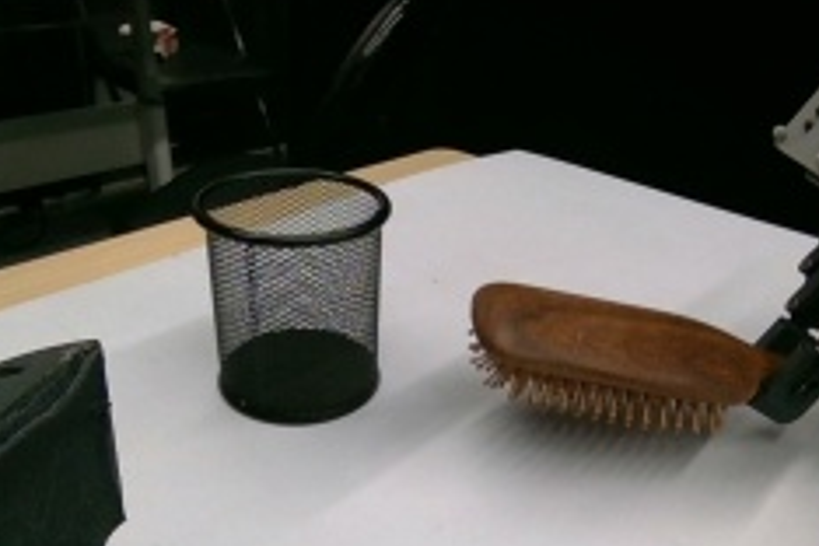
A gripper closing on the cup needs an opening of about 7.5 cm.
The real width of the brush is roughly 5.7 cm.
